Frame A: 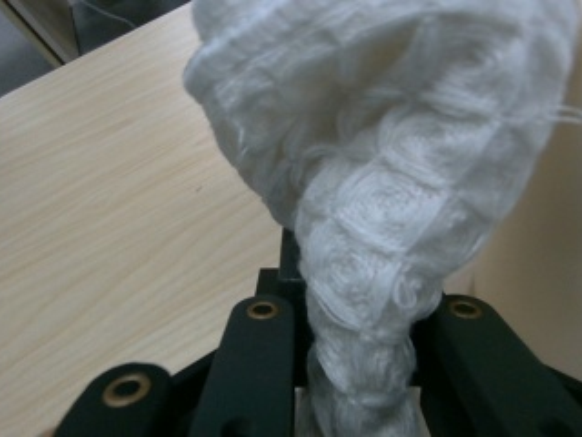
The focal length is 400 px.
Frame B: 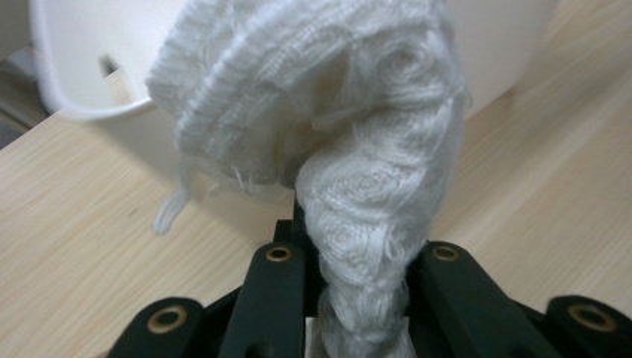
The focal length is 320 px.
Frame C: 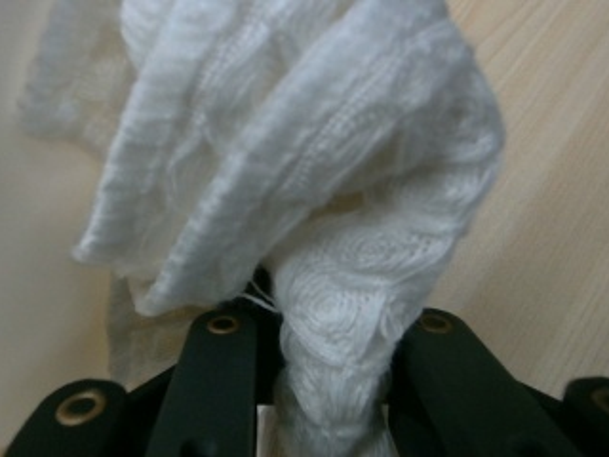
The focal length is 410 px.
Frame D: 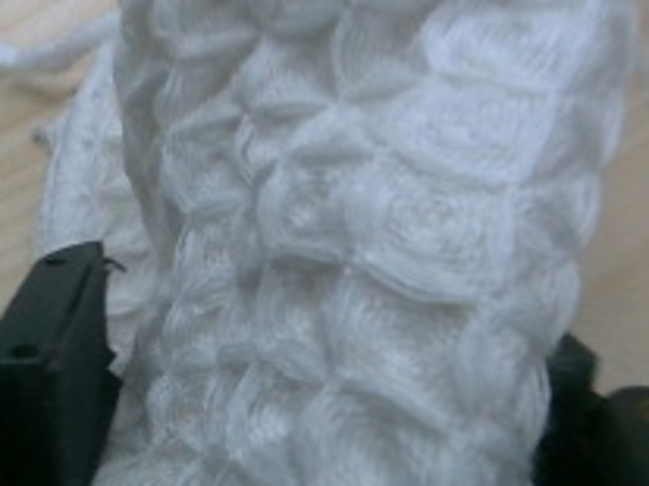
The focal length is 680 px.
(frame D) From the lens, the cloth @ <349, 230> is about 7 centimetres away.
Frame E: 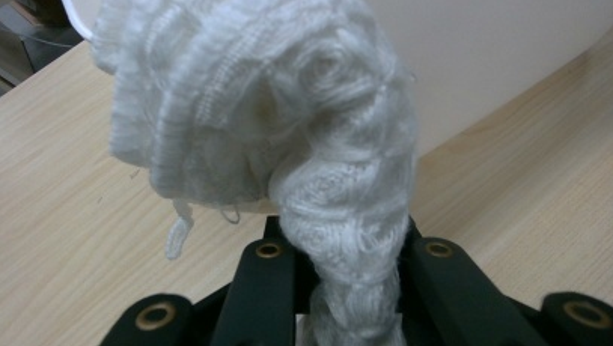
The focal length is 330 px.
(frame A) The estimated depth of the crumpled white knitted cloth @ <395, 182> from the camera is 7 centimetres.
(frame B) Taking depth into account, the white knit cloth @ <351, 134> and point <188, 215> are 22 centimetres apart.
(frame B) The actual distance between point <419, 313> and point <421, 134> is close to 4 centimetres.
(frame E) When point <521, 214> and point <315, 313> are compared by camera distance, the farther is point <521, 214>.
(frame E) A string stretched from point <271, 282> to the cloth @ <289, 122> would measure 3 centimetres.
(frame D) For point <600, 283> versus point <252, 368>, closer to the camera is point <252, 368>.
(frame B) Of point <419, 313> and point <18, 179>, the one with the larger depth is point <18, 179>.
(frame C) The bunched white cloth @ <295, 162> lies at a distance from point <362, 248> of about 2 centimetres.
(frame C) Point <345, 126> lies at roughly 6 centimetres from the camera.
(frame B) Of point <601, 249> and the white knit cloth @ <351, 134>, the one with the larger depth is point <601, 249>.
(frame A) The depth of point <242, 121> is 7 centimetres.
